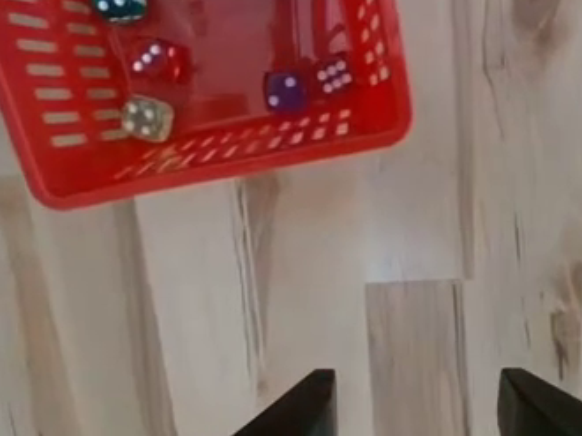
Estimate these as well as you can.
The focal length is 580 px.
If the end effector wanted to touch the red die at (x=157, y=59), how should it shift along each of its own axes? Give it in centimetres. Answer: 8.4 cm to the left / 6.1 cm up / 11.5 cm forward
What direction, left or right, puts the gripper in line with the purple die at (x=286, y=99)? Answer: left
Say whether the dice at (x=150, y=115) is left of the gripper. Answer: yep
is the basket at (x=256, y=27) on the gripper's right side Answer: nope
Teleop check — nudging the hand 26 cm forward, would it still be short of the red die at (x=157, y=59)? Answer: nope
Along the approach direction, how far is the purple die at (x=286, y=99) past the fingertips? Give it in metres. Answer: around 0.114 m
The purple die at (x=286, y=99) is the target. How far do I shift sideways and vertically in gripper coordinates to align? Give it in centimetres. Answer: 4.0 cm to the left / 4.8 cm up
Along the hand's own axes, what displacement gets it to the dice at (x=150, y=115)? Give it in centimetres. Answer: 8.9 cm to the left / 4.3 cm up / 11.5 cm forward
